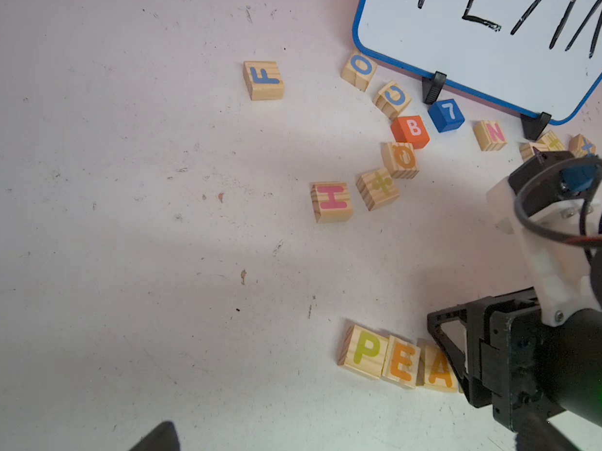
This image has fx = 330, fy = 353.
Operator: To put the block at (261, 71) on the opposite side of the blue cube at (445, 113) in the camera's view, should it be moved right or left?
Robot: Right.
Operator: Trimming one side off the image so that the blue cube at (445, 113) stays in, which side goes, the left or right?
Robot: Left.
